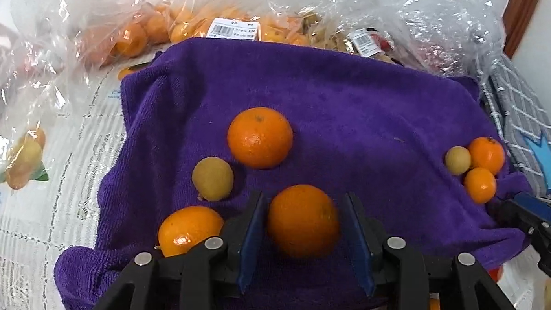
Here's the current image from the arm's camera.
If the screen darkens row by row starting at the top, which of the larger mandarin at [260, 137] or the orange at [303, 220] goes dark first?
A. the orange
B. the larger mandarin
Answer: B.
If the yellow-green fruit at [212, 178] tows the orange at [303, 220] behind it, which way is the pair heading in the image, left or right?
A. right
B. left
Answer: B.
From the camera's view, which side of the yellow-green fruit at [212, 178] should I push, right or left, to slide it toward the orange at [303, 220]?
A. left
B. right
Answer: A.
